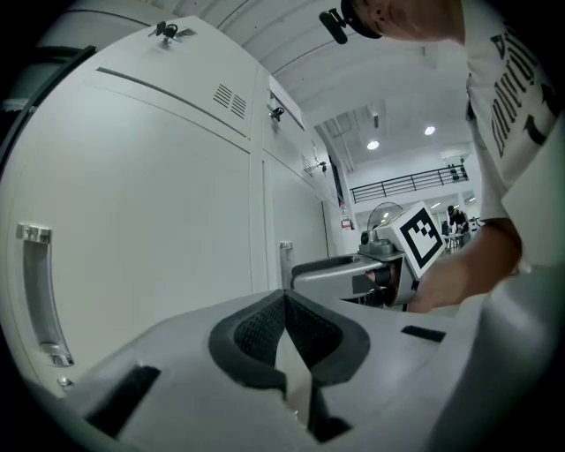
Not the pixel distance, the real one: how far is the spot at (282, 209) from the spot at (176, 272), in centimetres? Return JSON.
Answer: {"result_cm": 20}
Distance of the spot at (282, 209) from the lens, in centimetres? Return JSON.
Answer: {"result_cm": 25}
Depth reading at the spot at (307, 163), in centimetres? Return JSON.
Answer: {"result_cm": 43}
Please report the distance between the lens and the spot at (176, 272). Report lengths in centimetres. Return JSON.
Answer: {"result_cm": 10}
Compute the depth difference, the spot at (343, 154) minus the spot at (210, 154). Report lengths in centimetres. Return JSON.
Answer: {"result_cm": 491}
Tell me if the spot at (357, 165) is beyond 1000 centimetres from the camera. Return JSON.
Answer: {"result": false}
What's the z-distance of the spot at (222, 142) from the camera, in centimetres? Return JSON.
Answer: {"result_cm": 16}
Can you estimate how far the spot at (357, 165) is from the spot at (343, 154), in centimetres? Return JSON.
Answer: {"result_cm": 123}
